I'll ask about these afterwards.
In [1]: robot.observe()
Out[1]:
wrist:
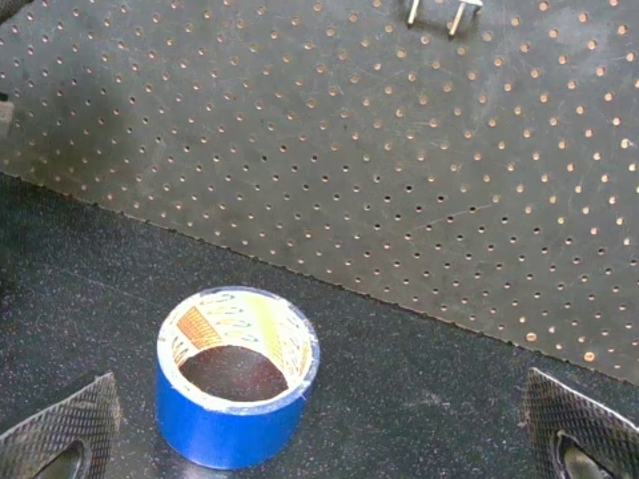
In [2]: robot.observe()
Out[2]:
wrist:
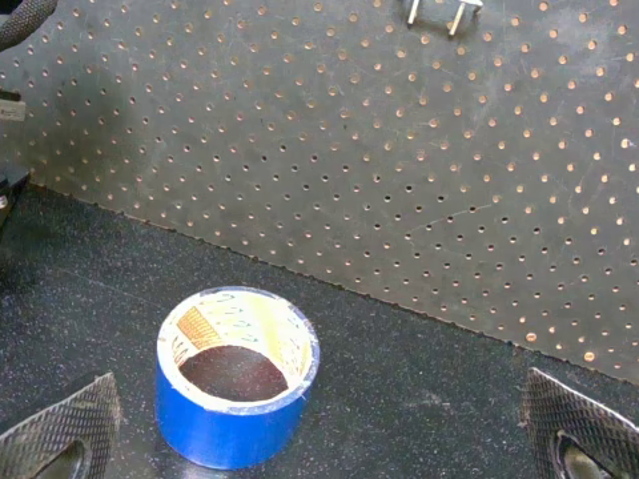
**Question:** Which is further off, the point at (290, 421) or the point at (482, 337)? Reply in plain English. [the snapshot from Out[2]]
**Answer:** The point at (482, 337) sits farther back.

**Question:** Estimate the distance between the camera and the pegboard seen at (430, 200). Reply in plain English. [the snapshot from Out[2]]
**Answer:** 33.6cm.

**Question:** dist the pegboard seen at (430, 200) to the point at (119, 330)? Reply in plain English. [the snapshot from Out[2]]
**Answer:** It comes to 24.1cm.

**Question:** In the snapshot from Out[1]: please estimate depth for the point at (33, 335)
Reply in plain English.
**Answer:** Somewhere near 26.8cm.

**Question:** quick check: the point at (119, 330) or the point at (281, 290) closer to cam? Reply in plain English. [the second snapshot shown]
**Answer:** Pretty sure it's the point at (119, 330).

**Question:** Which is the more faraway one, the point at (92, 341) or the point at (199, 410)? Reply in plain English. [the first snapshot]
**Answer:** It would be the point at (92, 341).

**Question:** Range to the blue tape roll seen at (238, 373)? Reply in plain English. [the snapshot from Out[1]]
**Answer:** Roughly 28.3cm from the viewpoint.

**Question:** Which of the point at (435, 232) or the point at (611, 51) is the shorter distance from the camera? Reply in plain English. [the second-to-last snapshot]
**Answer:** Should be the point at (611, 51).

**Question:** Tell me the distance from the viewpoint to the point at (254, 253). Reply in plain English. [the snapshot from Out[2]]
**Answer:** Maybe 38.5cm.

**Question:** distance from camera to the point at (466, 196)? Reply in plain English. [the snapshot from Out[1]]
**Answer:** 32.9cm, roughly.

